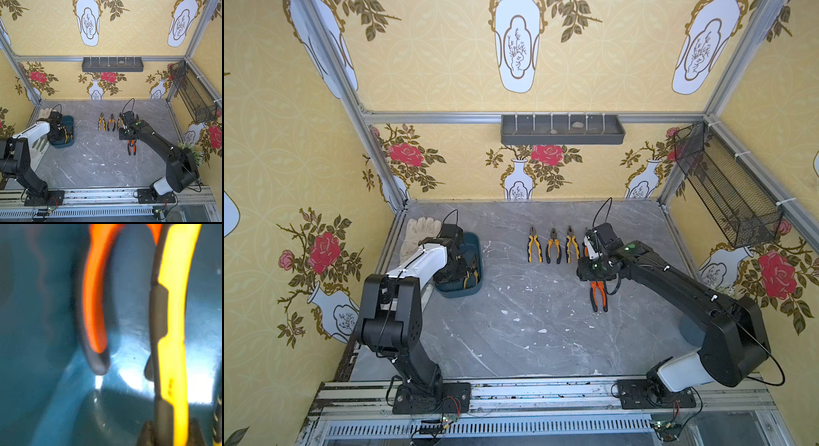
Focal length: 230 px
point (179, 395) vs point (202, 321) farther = point (202, 321)
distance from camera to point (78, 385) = 0.131 m
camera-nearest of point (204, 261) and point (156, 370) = point (156, 370)
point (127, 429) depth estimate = 0.147 m
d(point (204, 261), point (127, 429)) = 0.104 m
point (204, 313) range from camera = 0.112 m
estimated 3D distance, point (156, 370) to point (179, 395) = 0.010 m
